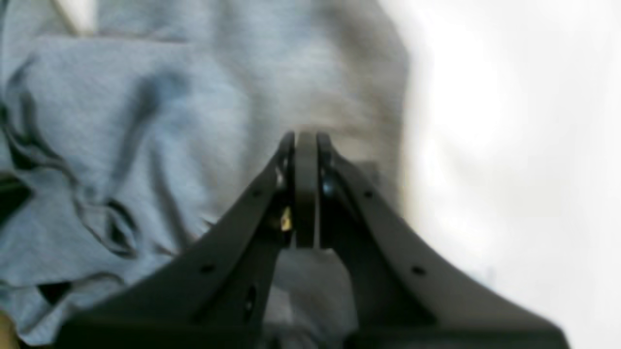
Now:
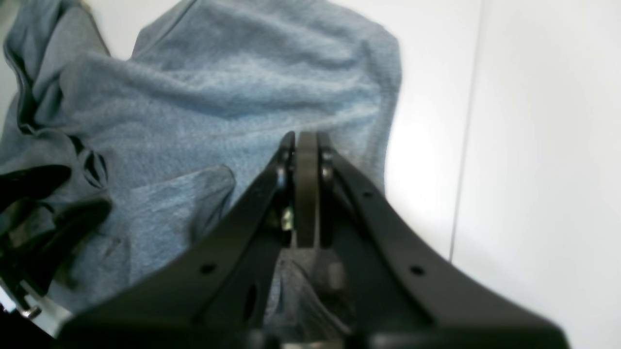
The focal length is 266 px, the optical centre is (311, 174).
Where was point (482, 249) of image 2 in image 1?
out of view
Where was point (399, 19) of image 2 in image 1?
[441, 59]
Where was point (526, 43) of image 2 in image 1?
[594, 163]
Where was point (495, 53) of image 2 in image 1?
[547, 161]
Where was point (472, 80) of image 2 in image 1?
[501, 189]
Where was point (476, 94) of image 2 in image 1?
[498, 209]
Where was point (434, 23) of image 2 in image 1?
[488, 85]
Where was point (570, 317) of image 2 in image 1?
out of view
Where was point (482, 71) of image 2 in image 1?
[519, 182]
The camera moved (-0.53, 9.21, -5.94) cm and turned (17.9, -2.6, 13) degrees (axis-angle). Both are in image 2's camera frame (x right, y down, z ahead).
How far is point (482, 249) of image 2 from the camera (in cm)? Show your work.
Same point in image 1: out of view, so can't triangulate
Depth by eye ~ 17.0 cm
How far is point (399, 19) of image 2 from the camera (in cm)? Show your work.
Same point in image 1: (441, 59)
Lens distortion: small
With the camera's turn undone = (441, 59) rotated by (-17.9, 2.6, -13) degrees = (425, 122)
Disparity in y = 122 - 19 = 103 px
Pixels from centre = 122 - 174 = -52 px
Depth = (focal length * move down - pixels from centre * move ahead) / disparity = (266 * 9.21 - (-52) * (-5.94)) / 103 = (2449.86 - 308.88) / 103 = 2140.98 / 103 = 20.8 cm
